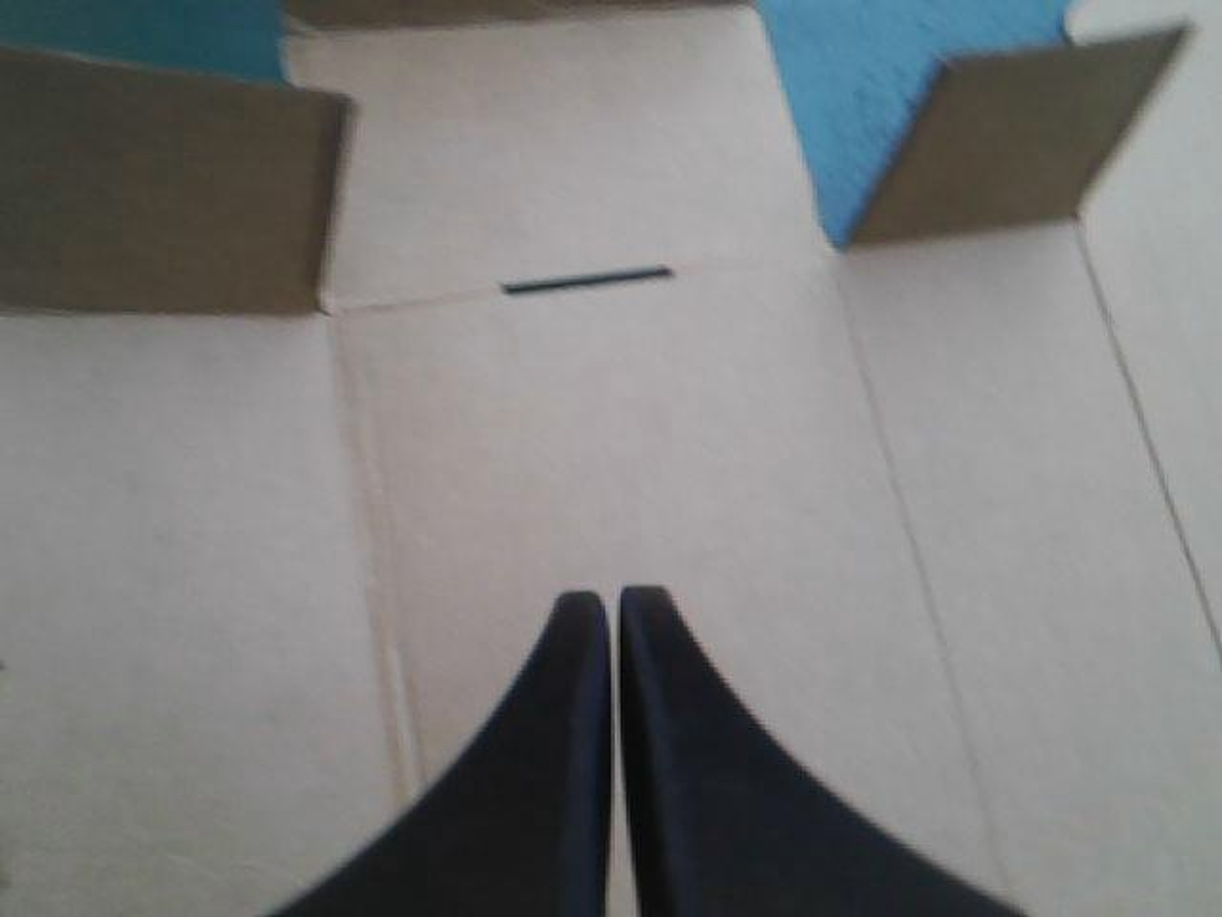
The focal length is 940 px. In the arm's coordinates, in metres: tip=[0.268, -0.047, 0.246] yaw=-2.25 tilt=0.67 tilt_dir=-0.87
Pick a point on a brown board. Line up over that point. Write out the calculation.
Brown board: at (218, 211)
Where the gripper would land: (524, 684)
Error right in the picture ≈ -0.094 m
Error up in the picture ≈ 0.140 m
Picture right, in the arm's axes = (cos(yaw), sin(yaw)) = (cos(-2.25), sin(-2.25)) = (-0.628, -0.778)
Picture up, in the arm's axes = (-sin(yaw), cos(yaw)) = (0.778, -0.628)
Move = error right × picture right + error up × picture up = -0.094 × (-0.628, -0.778) + 0.140 × (0.778, -0.628) = (0.168, -0.015) m
Target = tip + move = (0.268, -0.047) + (0.168, -0.015) = (0.436, -0.062) m
Length of the move = √(0.168² + (-0.015)²) = 0.169 m
Lined up already (within 0.02 m)? 0.169 ≥ 0.02, so no
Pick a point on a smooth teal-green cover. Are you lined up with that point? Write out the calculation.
Smooth teal-green cover: at (205, 37)
Where the gripper would land: (524, 684)
Error right in the picture ≈ -0.110 m
Error up in the picture ≈ 0.217 m
Picture right, in the arm's axes = (cos(yaw), sin(yaw)) = (cos(-2.25), sin(-2.25)) = (-0.628, -0.778)
Picture up, in the arm's axes = (-sin(yaw), cos(yaw)) = (0.778, -0.628)
Move = error right × picture right + error up × picture up = -0.110 × (-0.628, -0.778) + 0.217 × (0.778, -0.628) = (0.238, -0.051) m
Target = tip + move = (0.268, -0.047) + (0.238, -0.051) = (0.506, -0.098) m
Length of the move = √(0.238² + (-0.051)²) = 0.243 m
Lined up (within 0.02 m)? 0.243 ≥ 0.02, so no
